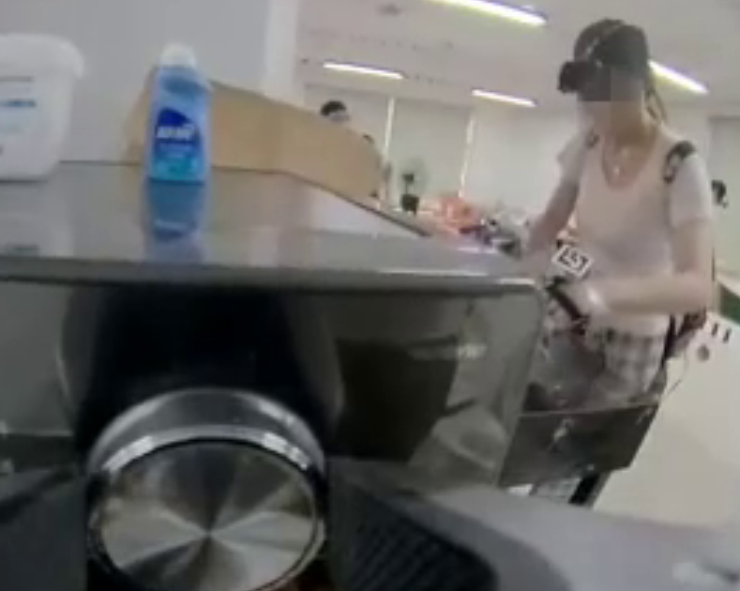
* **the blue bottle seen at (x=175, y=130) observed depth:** 290 millimeters
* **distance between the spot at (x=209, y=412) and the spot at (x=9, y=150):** 272 millimeters
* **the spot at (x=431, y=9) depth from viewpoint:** 3660 millimeters
